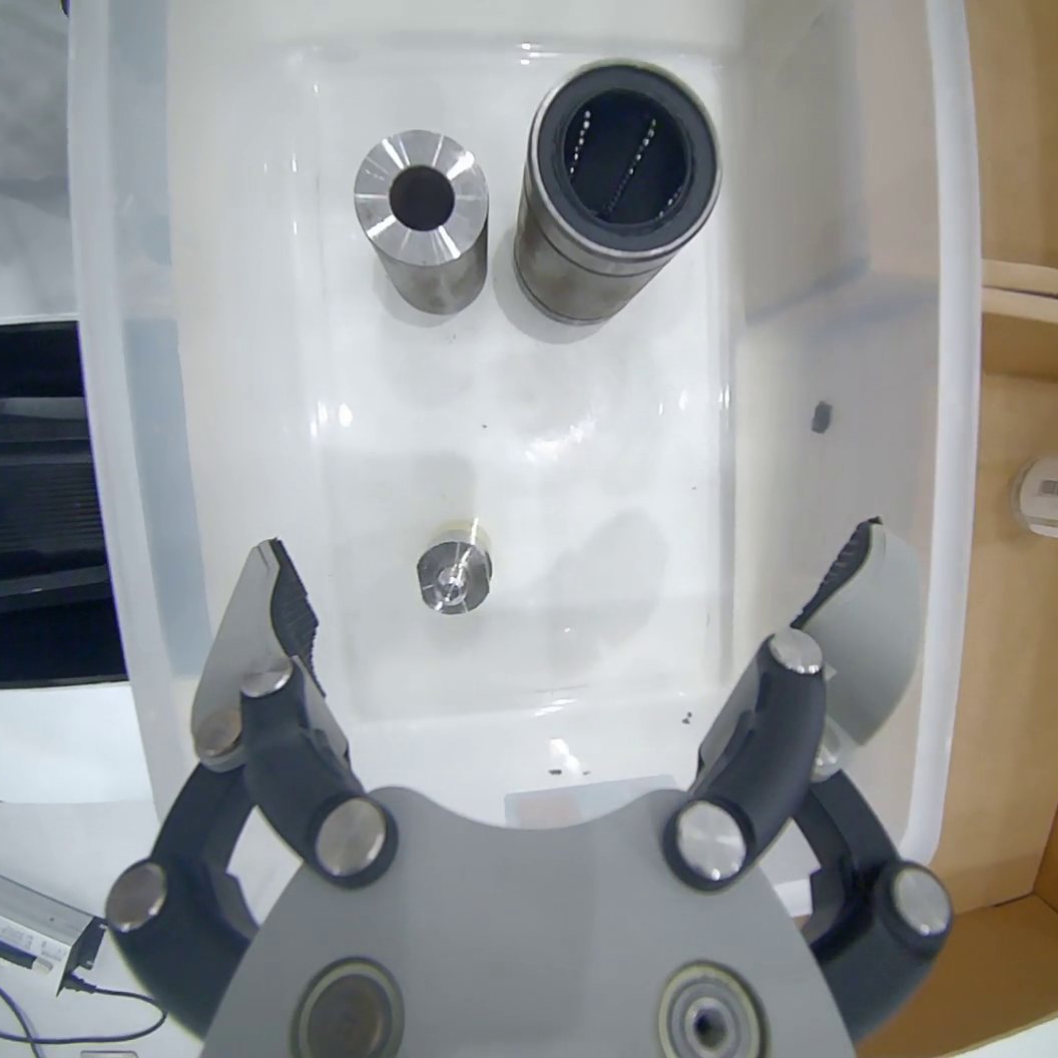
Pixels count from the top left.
| depth of the bore | 141 millimeters. |
| the small metal stud physical width | 23 millimeters. |
| the black-cored linear bearing depth estimate | 152 millimeters. |
